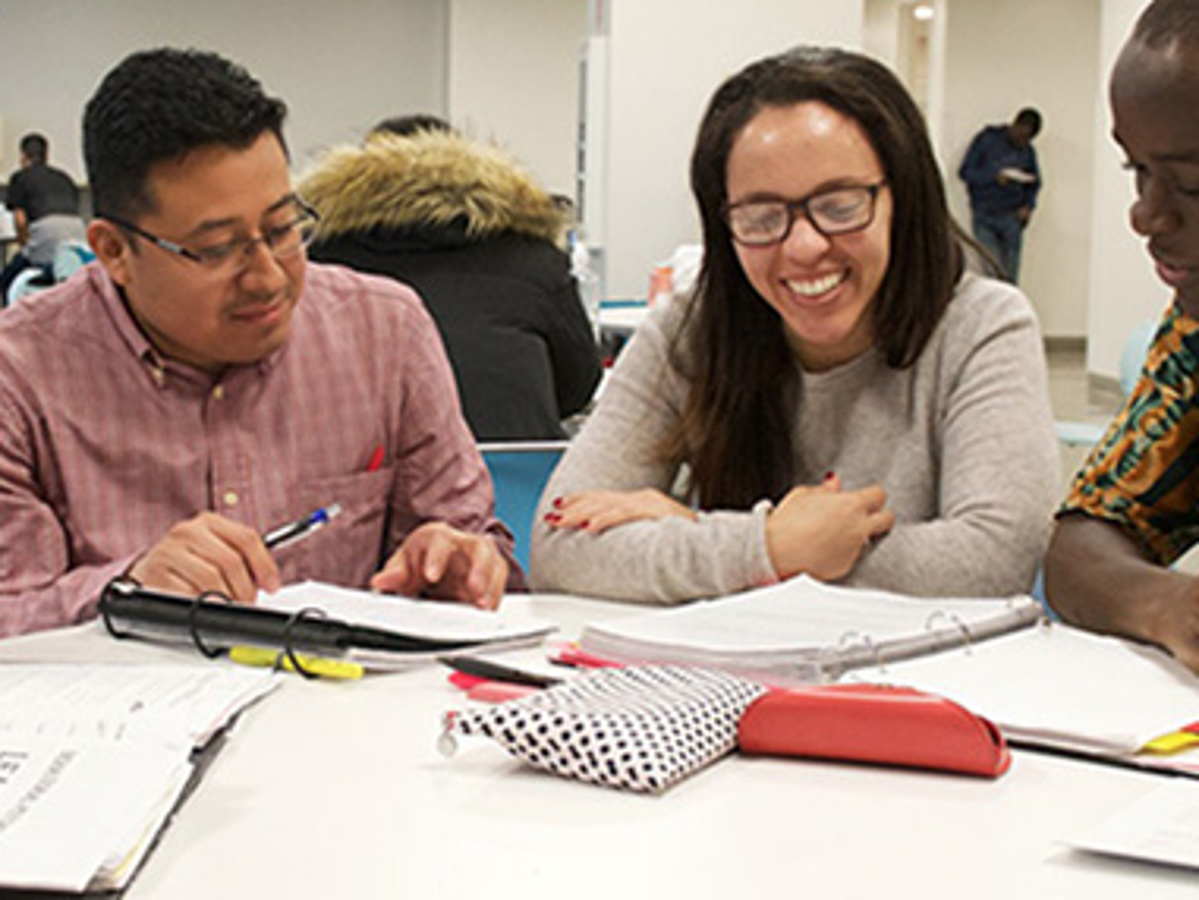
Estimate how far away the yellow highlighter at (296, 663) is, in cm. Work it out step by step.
Edge pixels: (226, 652), (364, 674)
Actual size ≈ 11.5 cm
Apparent size = √((364 - 226)² + (674 - 652)²) = 140 px
Focal length ≈ 1880 px
Depth = focal length · actual size / apparent size = 1880 · 11.5 / 140 = 154.4 cm
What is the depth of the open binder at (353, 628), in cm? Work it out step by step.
Edge pixels: (97, 607), (550, 636)
Actual size ≈ 39.4 cm
Apparent size = √((550 - 97)² + (636 - 607)²) = 454 px
Depth = focal length · actual size / apparent size = 1880 · 39.4 / 454 = 163.2 cm
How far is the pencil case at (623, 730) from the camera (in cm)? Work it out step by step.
Edge pixels: (442, 722), (739, 734)
Actual size ≈ 19.8 cm
Apparent size = √((739 - 442)² + (734 - 722)²) = 297 px
Depth = focal length · actual size / apparent size = 1880 · 19.8 / 297 = 125.3 cm
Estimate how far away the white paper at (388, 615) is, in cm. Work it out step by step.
Edge pixels: (257, 601), (557, 626)
Actual size ≈ 27.0 cm
Apparent size = √((557 - 257)² + (626 - 601)²) = 301 px
Depth = focal length · actual size / apparent size = 1880 · 27.0 / 301 = 168.6 cm
